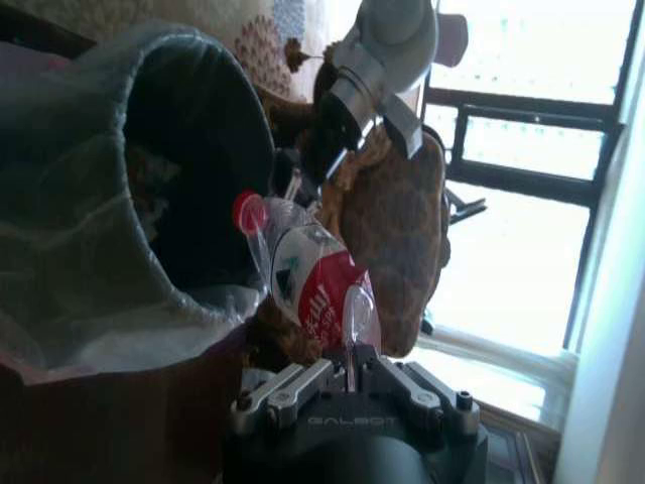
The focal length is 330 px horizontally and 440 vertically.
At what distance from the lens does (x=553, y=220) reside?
247.6cm

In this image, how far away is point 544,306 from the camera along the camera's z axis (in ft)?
8.478

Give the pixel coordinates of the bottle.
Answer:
[310,282]

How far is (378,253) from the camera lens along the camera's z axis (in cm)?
136.3
